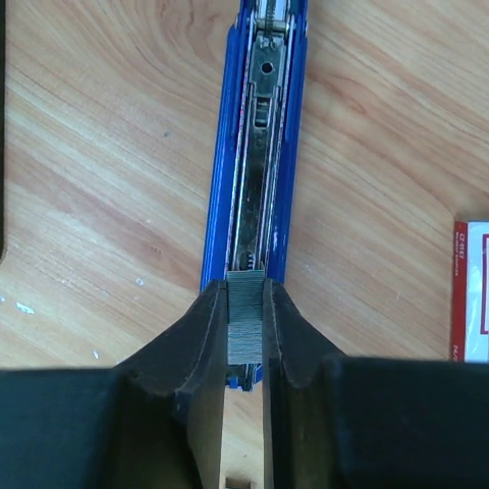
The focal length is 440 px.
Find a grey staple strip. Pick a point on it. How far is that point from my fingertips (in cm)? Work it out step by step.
Where the fingertips would meet: pixel (224, 295), depth ≈ 14.9 cm
Grey staple strip: pixel (245, 280), depth ≈ 14.5 cm
Forward = object depth − fingertip depth = 14.5 − 14.9 = -0.4 cm
Right of the fingertips ≈ 0.7 cm
Down from the fingertips ≈ -0.5 cm
Distance = √(forward² + right² + down²) = √((-0.4)² + 0.7² + (-0.5)²) = 0.9 cm
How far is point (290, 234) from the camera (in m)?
0.191
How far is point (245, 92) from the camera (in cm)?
15.2
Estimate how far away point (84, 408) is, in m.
0.032
